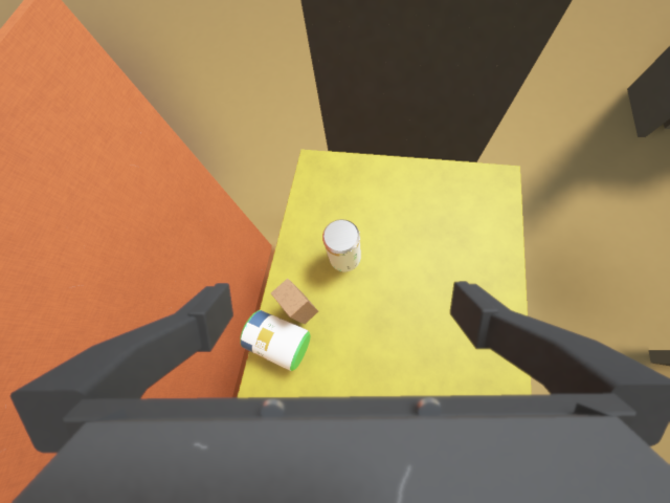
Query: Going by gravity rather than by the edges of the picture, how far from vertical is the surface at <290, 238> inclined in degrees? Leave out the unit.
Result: 90
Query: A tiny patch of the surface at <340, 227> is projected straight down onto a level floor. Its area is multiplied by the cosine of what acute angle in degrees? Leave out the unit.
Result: 0
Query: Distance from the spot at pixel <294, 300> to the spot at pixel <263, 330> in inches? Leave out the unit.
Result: 4
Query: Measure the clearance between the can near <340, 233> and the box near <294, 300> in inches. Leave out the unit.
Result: 3
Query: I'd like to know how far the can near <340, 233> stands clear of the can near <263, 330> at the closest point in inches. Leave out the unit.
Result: 5
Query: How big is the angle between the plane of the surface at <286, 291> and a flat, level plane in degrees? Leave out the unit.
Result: 0
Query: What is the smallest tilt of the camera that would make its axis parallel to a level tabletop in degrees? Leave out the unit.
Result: 69
